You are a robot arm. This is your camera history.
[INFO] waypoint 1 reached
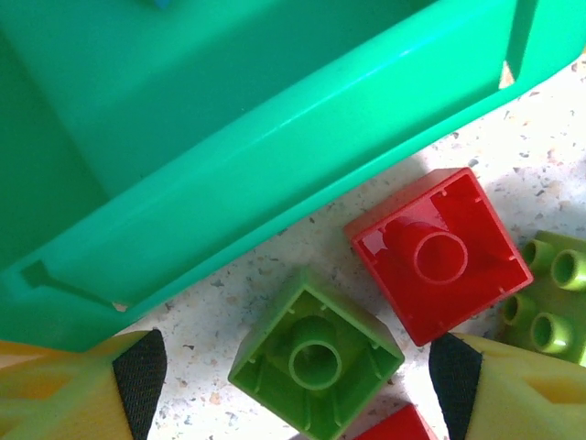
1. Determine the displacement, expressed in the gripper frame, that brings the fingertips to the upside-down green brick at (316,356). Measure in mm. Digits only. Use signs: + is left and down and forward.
(-5, 7, 4)
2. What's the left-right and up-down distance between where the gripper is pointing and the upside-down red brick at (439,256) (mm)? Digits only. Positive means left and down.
(-36, -24)
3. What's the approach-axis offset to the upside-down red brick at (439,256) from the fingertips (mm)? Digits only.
9
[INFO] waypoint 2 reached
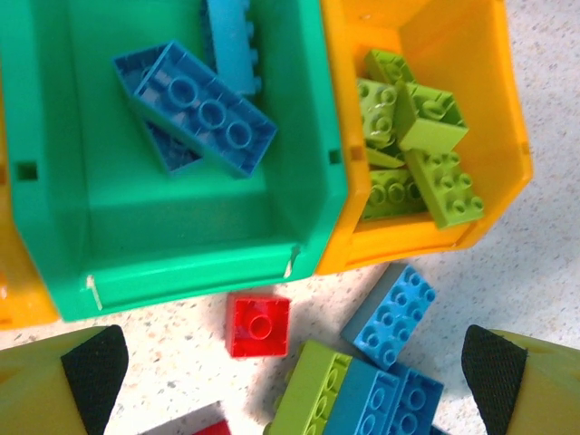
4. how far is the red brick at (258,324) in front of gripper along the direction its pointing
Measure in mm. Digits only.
78
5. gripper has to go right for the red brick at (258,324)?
no
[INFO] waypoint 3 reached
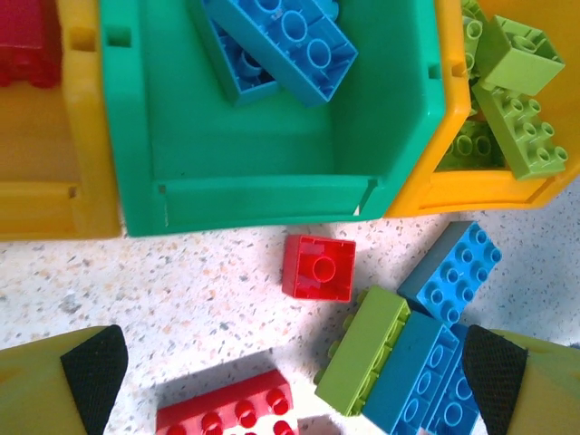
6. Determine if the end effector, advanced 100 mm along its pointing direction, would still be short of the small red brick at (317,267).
no
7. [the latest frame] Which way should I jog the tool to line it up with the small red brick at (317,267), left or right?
right
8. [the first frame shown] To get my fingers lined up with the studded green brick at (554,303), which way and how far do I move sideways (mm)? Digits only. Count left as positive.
-63
